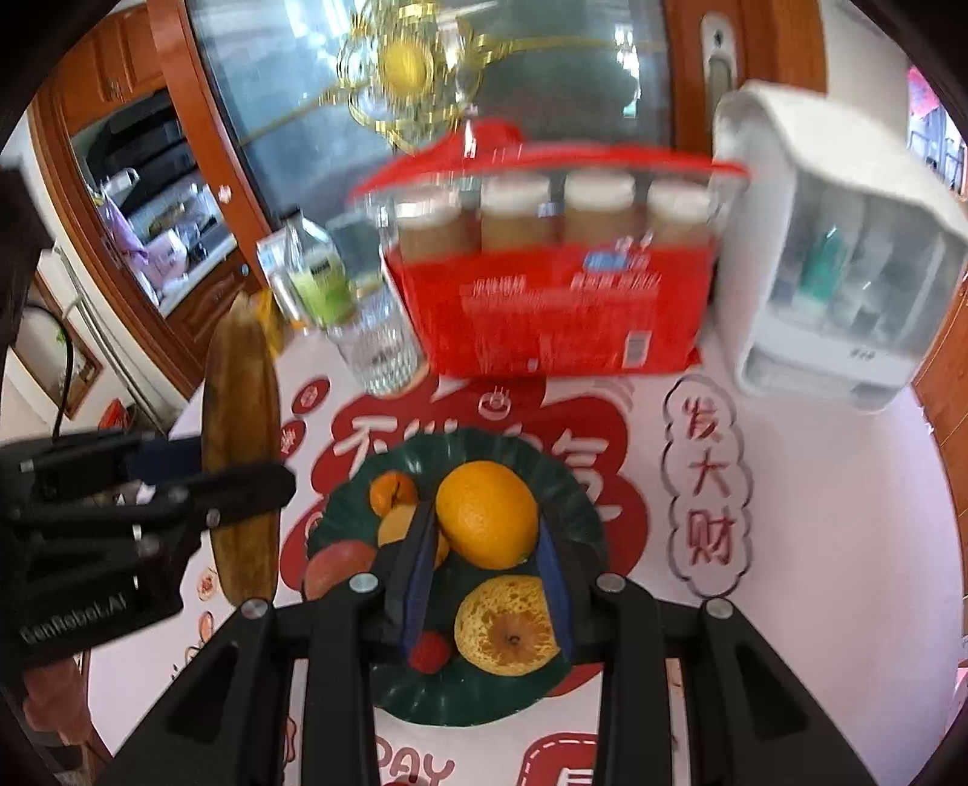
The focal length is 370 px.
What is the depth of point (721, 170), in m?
0.20
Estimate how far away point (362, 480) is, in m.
0.31
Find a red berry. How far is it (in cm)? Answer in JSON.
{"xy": [431, 653], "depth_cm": 20.7}
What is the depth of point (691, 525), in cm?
25.7
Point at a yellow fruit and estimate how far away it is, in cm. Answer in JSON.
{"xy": [485, 506], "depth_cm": 10.8}
